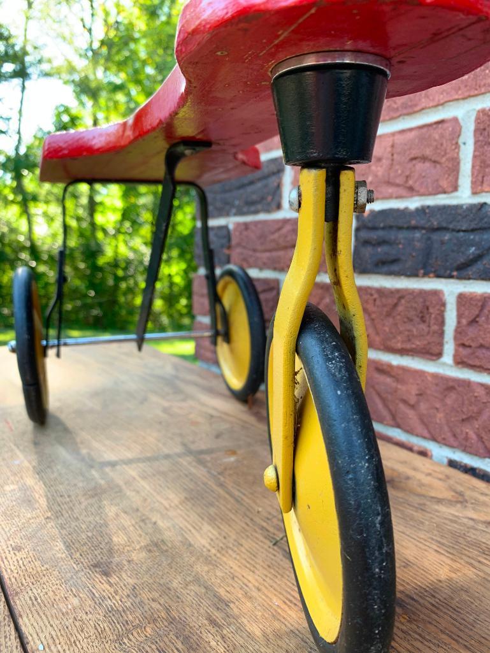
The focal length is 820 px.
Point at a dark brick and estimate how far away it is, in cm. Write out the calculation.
Pixel: (248, 192)
Endpoints: (209, 208), (281, 178)
Apparent span = sqrt((281 - 209)^2 + (208 - 178)^2) = 78 px
Real span ≈ 9.4 cm
Depth = focal length * real span / apparent span = 820 * 9.4 / 78 = 98.8 cm
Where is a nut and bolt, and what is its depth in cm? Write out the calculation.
Pixel: (359, 197)
Endpoints: (289, 200), (374, 196)
Apparent span = sqrt((374 - 289)^2 + (200 - 196)^2) = 85 px
Real span ≈ 5.3 cm
Depth = focal length * real span / apparent span = 820 * 5.3 / 85 = 51.1 cm
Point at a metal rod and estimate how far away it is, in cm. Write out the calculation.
Pixel: (118, 339)
Endpoints: (6, 345), (212, 334)
Apparent span = sqrt((212 - 6)^2 + (345 - 334)^2) = 206 px
Real span ≈ 23.3 cm
Depth = focal length * real span / apparent span = 820 * 23.3 / 206 = 92.7 cm
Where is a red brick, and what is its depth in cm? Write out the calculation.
Pixel: (396, 318)
Endpoints: (311, 294), (443, 332)
Apparent span = sqrt((443 - 311)^2 + (332 - 294)^2) = 137 px
Real span ≈ 12.8 cm
Depth = focal length * real span / apparent span = 820 * 12.8 / 137 = 76.6 cm
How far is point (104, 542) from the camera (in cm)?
59.9
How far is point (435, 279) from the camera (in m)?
0.729
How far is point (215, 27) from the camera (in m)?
0.455
